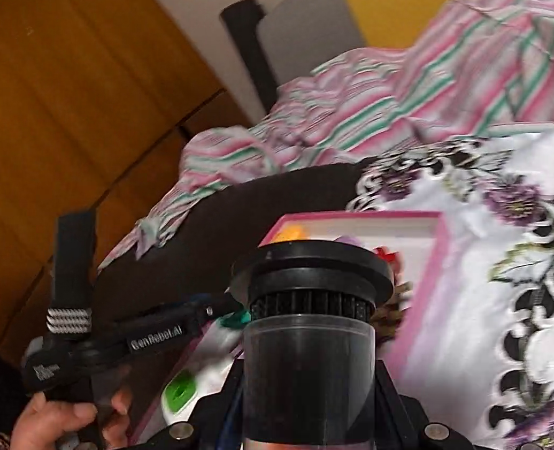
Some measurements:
1. Of the two, pixel column 259, row 371 and pixel column 553, row 414, which one is farther back?
pixel column 553, row 414
2. Along the viewing direction, how far away is pixel column 430, row 189? A rough figure will do.
32 centimeters
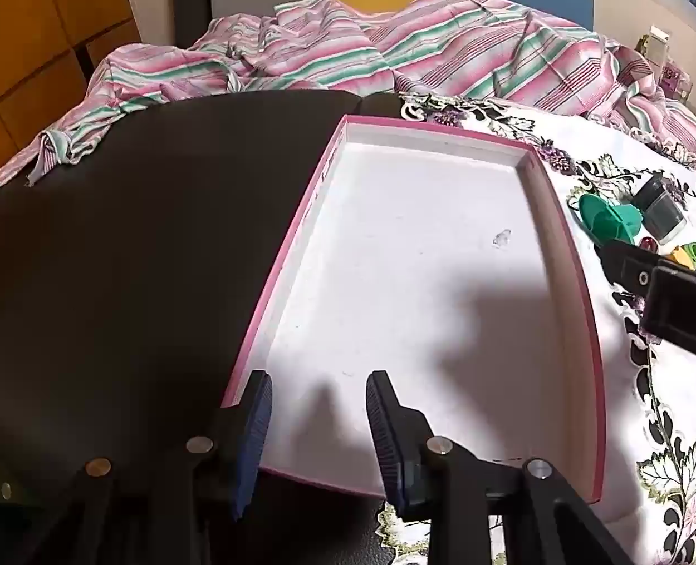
3. Of the two, pixel column 376, row 241 and pixel column 496, row 325, which one is farther back?
pixel column 376, row 241
4. Along the viewing direction, how far away is pixel column 353, row 270? A rough figure will do.
22 centimeters
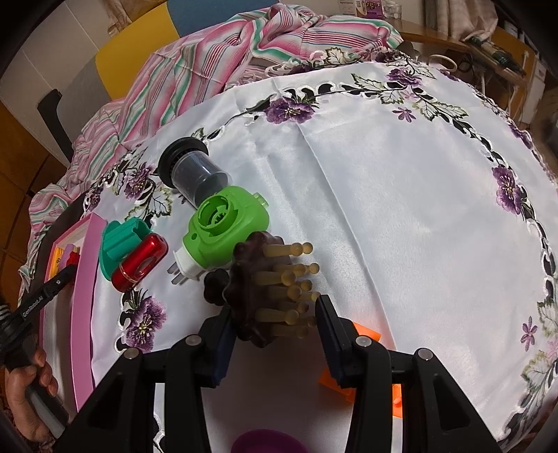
5. Of the two, pixel column 325, row 271 and pixel column 371, row 139, which one is farther back?
pixel column 371, row 139
6. Along the viewing direction, how far away is pixel column 281, row 79? A rough figure will do.
27 centimeters
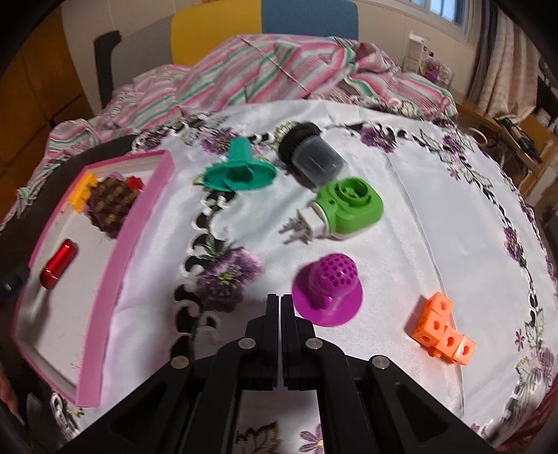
7. Along the viewing direction, how far away is pixel column 157, row 302? A rough figure will do.
16 centimeters
